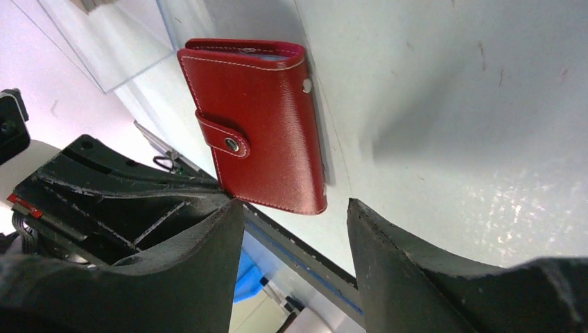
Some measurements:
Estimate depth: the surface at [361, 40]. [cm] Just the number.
10.4
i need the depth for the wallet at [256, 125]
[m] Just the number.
0.157
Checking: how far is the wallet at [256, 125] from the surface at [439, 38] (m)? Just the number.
0.096
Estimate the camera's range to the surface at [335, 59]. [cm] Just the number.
11.9
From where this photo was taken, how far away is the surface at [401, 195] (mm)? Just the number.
147
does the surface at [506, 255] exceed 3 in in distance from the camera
yes
